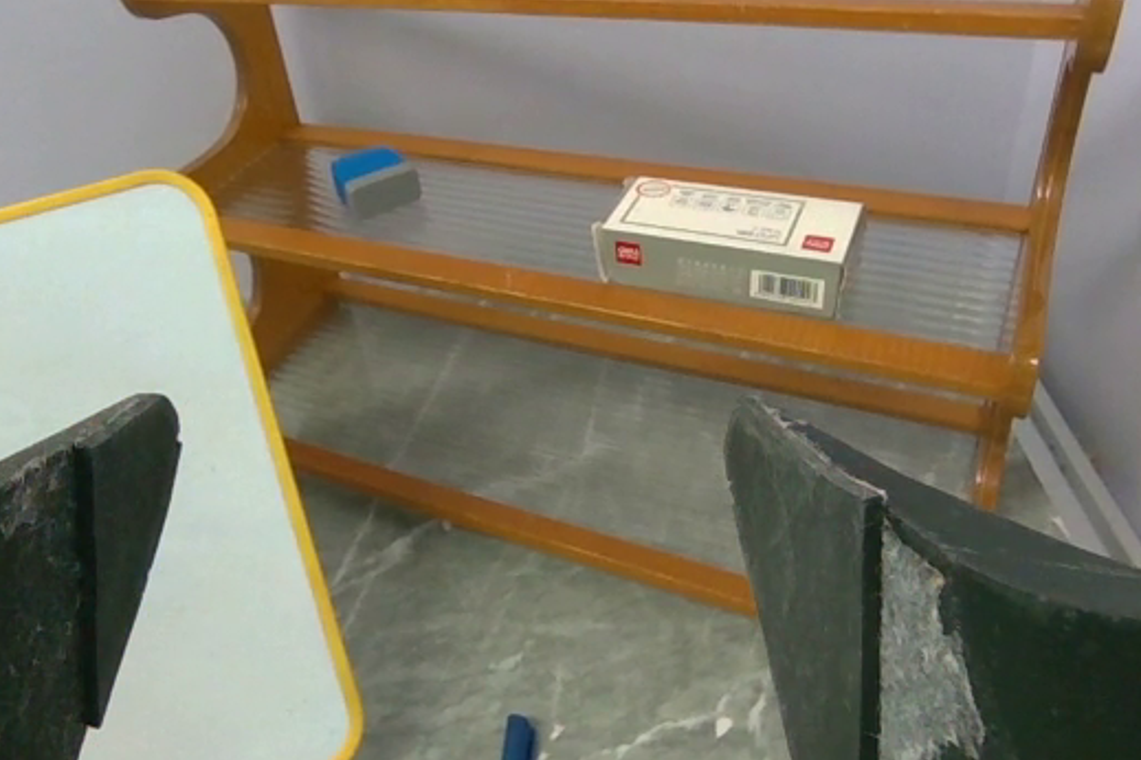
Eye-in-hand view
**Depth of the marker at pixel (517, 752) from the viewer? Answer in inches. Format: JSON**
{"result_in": 17.3}

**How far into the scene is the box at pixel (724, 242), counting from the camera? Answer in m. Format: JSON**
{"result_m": 0.432}

